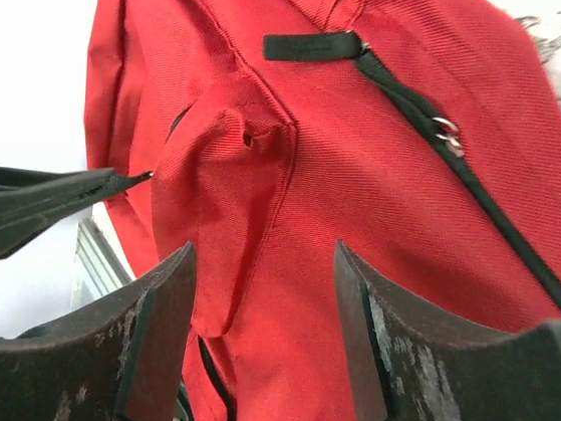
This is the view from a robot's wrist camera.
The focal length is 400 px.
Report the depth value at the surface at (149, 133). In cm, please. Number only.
35.6

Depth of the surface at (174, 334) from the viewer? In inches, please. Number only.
4.5

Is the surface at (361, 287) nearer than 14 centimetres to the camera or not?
yes

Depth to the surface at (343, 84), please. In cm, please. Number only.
17.8

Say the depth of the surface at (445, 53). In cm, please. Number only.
15.4

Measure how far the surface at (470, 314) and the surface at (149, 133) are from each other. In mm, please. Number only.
302

